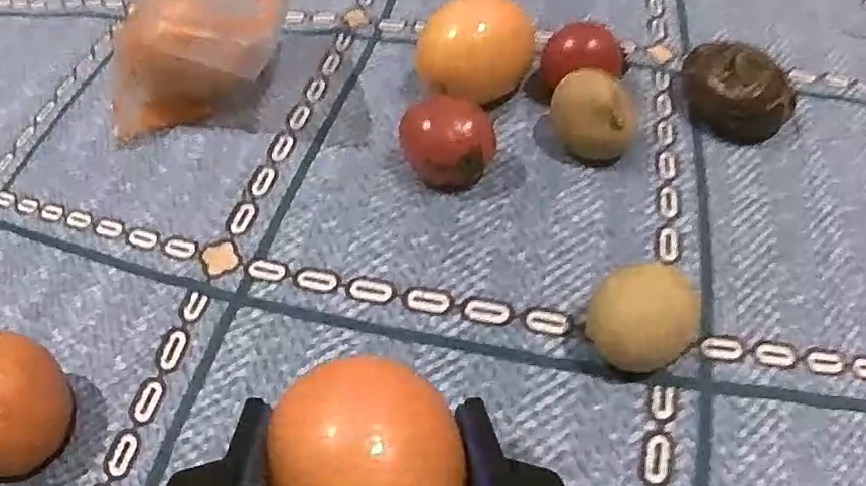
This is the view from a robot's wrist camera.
Input: Does a 12 mm opening suffice to grasp the dark round fruit at (446, 137) across its width?
Options: No | Yes
Output: No
Input: How far away does the orange fruit at (363, 441) sit from the point where this was shot?
Options: 54 mm | 99 mm
Output: 99 mm
